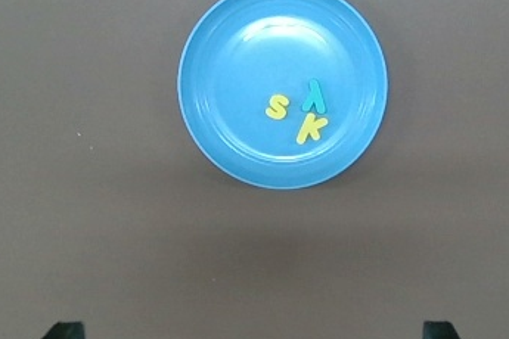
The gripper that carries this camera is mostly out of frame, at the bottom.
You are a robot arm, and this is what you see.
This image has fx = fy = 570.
**To have my jaws aim straight at the blue plate at (282, 59), which way in my camera view: up or down?**
up

